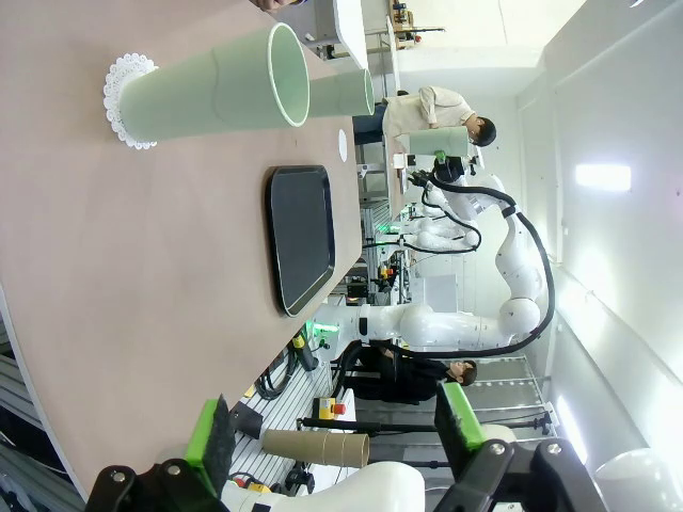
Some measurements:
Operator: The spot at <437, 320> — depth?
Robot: It's about 1128 millimetres away.
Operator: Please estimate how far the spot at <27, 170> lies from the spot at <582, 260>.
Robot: Best guess: 3865 millimetres.
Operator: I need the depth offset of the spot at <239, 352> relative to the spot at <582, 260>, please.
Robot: Close to -2653 millimetres.
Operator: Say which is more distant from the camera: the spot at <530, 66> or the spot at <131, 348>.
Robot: The spot at <530, 66> is more distant.
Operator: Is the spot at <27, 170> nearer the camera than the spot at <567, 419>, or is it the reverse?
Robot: The spot at <27, 170> sits closer.
